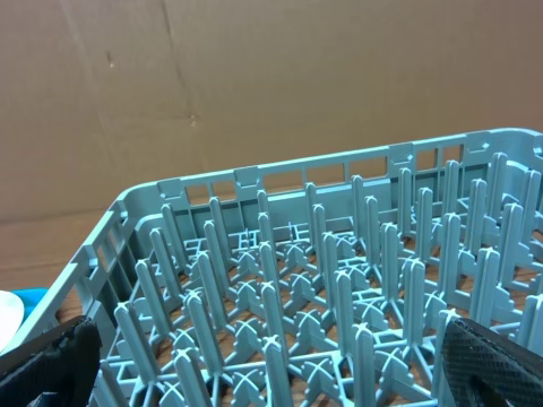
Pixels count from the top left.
What is the true 3D distance from pixel (138, 200) to pixel (479, 309)? Give it in meters. Format: JSON
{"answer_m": 0.37}
the depth at pixel (138, 200)? Give it in meters. Format: JSON
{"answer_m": 0.44}
Tell me the distance from the viewpoint to pixel (419, 65). Give it in meters. Format: JSON
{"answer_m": 0.54}
Need to know the nearer one: pixel (479, 309) or pixel (421, 88). Format: JSON
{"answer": "pixel (479, 309)"}
If I'm looking through this camera, how far away is pixel (269, 297)? Give it in meters. Format: JSON
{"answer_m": 0.28}
